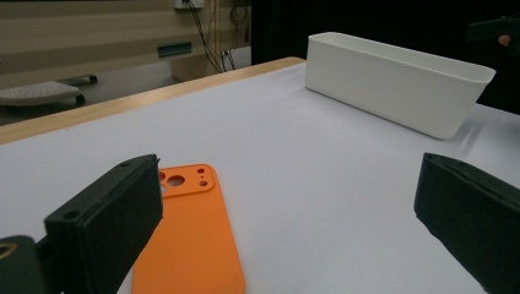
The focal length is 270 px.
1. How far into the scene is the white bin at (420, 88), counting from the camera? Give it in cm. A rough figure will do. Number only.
37
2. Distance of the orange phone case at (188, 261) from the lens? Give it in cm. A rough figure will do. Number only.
19
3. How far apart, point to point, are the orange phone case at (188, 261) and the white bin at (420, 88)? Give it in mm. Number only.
370
